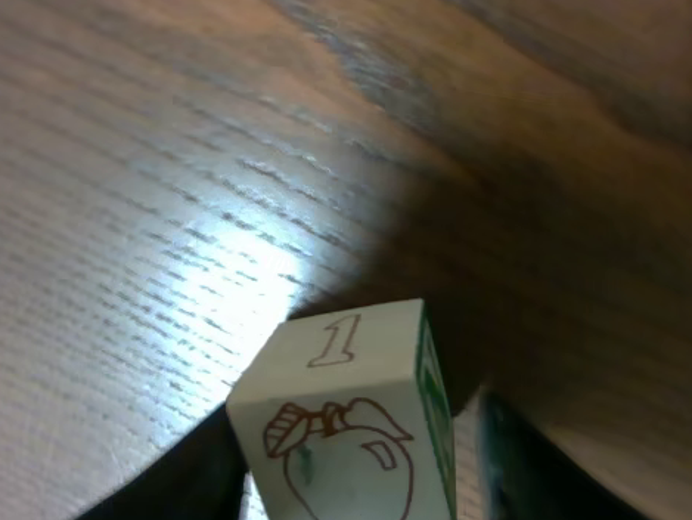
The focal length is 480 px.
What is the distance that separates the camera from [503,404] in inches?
3.39

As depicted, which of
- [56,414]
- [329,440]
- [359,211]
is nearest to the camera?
[329,440]

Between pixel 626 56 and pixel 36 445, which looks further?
pixel 36 445

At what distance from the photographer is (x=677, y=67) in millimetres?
75

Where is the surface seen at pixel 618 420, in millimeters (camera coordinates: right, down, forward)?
(55, 32, 94)

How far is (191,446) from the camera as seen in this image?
2.80 inches

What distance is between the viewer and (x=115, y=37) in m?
0.091

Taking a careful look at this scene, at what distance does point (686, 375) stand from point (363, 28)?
0.088 m

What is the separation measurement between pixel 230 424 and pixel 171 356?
3.9cm

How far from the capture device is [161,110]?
93 millimetres

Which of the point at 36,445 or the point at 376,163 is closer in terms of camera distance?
the point at 376,163

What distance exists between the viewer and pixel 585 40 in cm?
7.6

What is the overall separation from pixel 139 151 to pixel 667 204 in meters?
0.099

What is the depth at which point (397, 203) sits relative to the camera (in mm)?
90

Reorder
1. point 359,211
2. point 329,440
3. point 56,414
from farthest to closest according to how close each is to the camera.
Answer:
point 56,414 > point 359,211 > point 329,440

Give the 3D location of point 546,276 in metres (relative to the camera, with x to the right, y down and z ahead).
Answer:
(0.038, 0.003, 0.088)

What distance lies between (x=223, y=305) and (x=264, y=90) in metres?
0.045

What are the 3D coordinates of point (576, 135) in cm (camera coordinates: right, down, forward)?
(3.9, -2.1, 8.1)

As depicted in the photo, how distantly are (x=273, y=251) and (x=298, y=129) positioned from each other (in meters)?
0.025

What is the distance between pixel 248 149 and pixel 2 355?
0.084 meters

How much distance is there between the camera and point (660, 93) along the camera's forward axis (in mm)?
76

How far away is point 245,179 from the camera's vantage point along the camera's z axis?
94 millimetres

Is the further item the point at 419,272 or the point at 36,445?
the point at 36,445
